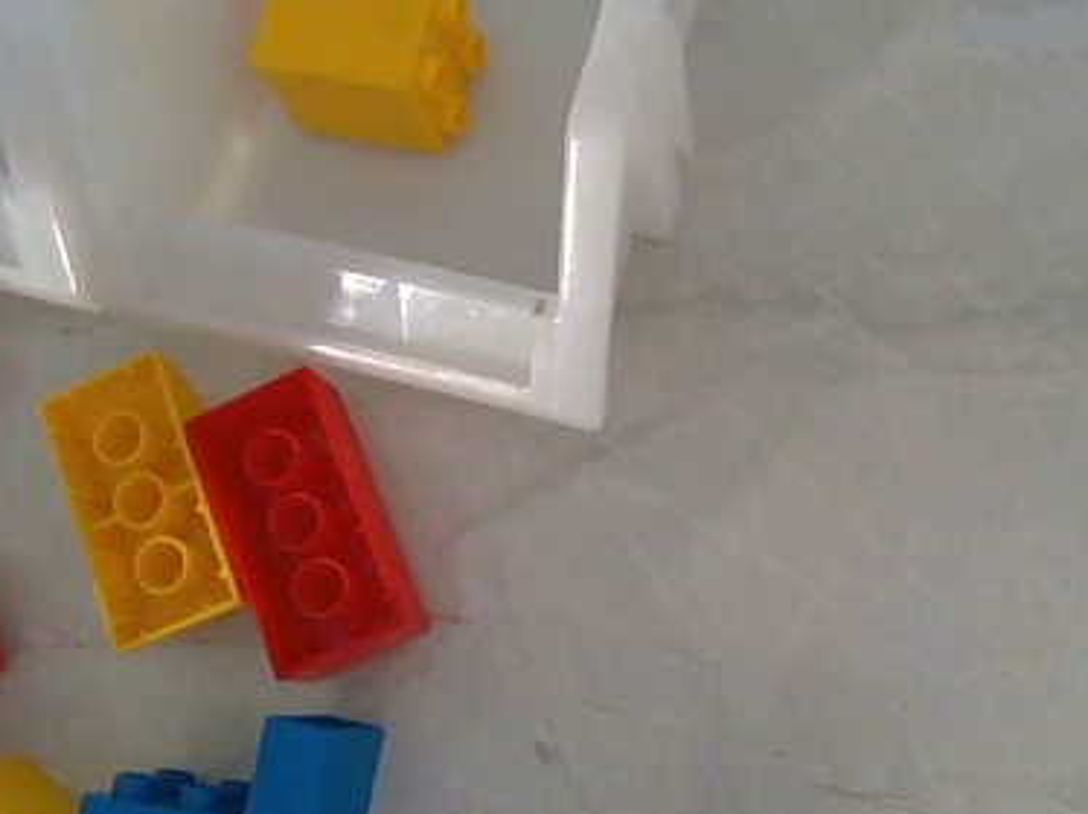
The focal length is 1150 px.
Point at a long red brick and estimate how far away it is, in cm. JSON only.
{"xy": [304, 521], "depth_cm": 25.5}
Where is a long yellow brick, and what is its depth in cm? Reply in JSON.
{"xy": [141, 498], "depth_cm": 26.2}
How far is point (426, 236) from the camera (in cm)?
27.7
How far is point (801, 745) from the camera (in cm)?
25.2
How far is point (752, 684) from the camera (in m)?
0.26
